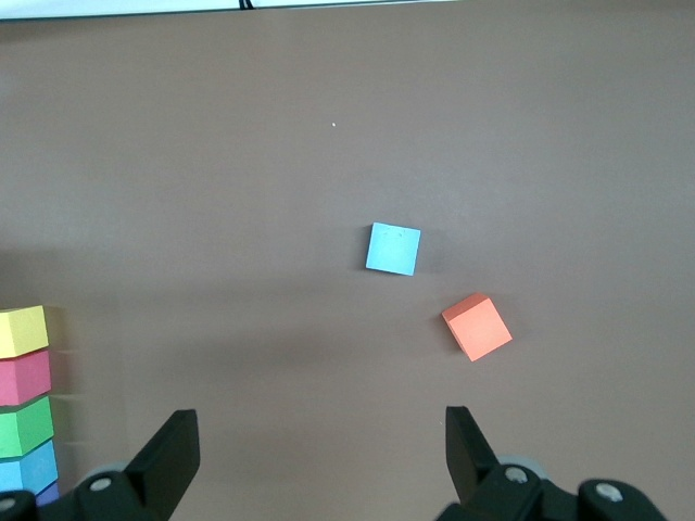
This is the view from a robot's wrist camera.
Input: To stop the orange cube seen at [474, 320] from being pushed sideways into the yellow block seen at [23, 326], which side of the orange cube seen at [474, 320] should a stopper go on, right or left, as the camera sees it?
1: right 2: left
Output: 2
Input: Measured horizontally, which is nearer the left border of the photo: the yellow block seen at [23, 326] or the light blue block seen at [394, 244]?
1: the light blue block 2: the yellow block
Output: 2
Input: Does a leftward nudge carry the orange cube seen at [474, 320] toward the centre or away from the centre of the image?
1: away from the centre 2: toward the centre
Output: 2
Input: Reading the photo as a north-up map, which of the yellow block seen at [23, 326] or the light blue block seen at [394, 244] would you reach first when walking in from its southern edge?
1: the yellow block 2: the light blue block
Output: 1
